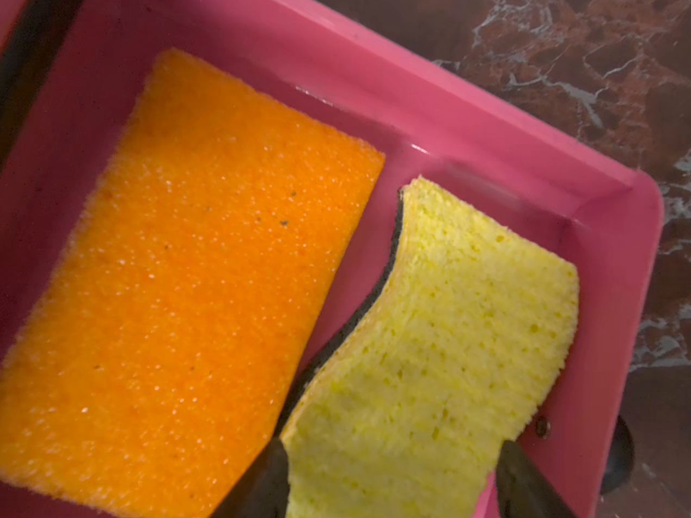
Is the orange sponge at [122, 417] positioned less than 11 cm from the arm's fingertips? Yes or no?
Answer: yes
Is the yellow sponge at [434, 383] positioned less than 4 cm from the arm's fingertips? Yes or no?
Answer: yes
